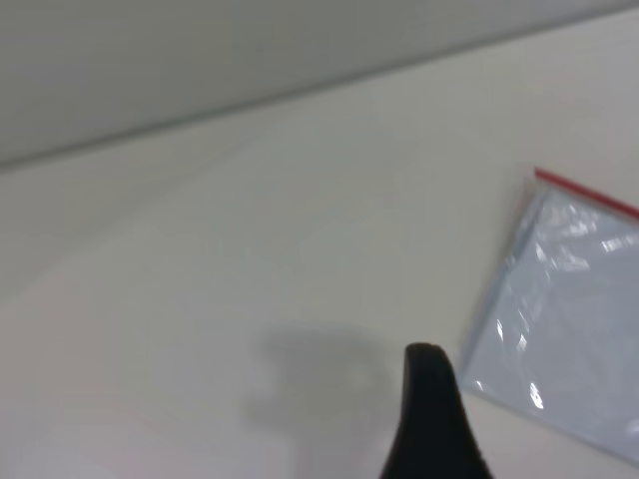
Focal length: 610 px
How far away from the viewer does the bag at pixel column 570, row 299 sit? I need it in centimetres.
60.5 centimetres

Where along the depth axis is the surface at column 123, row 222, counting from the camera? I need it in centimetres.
64.6 centimetres

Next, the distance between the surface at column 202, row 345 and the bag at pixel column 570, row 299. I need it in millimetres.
368 millimetres

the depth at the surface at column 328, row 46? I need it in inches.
23.1 inches

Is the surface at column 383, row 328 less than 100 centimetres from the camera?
Yes

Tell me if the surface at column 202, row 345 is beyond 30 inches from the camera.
No

